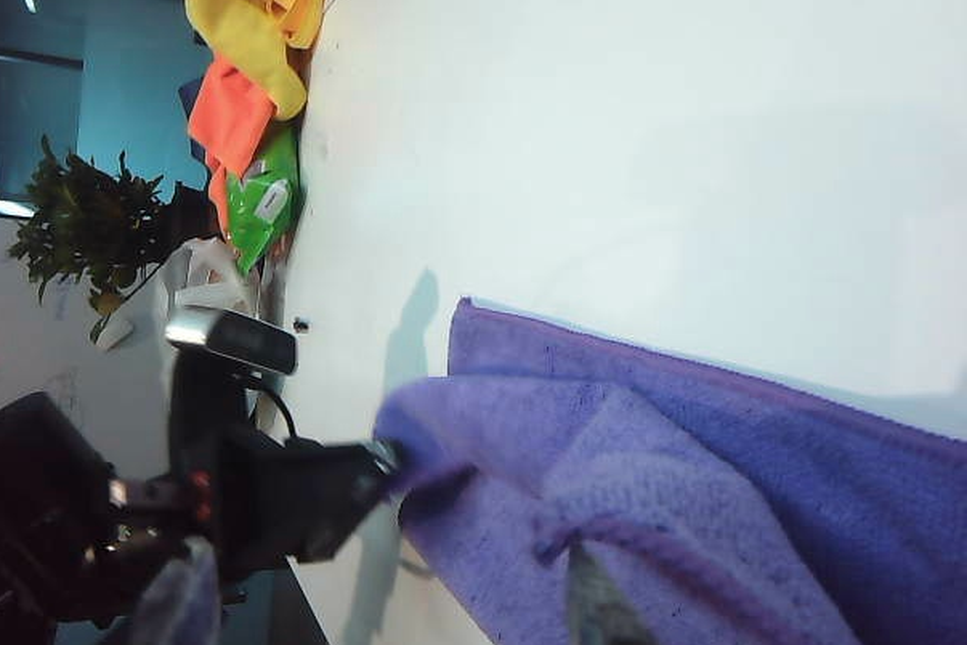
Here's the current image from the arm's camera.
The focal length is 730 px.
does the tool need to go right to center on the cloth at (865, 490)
yes
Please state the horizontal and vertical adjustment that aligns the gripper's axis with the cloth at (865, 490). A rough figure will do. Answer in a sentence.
It's 95 millimetres right and 43 millimetres down in the gripper's frame.
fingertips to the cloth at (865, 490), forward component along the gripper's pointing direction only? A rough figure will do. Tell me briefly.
About 50 millimetres, forward only.
